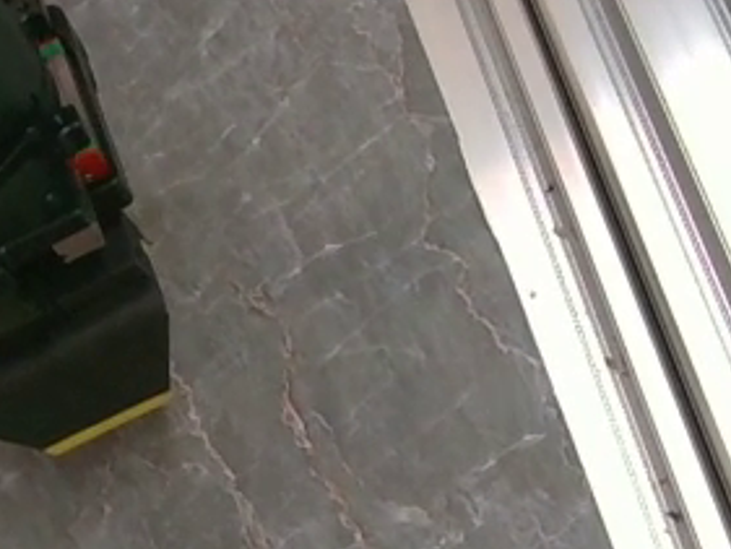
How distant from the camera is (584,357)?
26.8cm

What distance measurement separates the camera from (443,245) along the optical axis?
0.284 m

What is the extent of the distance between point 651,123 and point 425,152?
0.199ft

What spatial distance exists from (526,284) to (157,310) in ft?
0.336

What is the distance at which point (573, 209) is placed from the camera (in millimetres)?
282

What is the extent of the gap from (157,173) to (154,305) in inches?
3.89

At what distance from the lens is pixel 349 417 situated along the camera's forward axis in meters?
0.275

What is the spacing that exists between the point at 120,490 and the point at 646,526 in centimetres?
14.1

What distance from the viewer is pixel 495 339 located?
273 mm

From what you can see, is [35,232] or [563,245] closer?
[35,232]

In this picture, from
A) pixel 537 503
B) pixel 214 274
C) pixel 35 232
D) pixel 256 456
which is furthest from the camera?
pixel 214 274

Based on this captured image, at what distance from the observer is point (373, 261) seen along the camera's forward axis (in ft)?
0.945

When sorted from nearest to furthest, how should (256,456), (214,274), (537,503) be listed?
(537,503)
(256,456)
(214,274)

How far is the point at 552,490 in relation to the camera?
0.844ft

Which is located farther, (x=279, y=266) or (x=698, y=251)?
(x=279, y=266)

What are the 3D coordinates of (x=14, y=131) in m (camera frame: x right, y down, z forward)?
(-0.070, -0.029, 0.201)

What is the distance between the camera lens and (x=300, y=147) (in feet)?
1.000

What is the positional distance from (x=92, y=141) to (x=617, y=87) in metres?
0.149

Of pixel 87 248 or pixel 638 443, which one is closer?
pixel 87 248

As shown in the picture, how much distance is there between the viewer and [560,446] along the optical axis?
0.853 ft

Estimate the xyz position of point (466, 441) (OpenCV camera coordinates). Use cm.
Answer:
(2.6, 4.3, 26.6)

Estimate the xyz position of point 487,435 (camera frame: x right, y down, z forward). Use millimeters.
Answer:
(31, 42, 265)
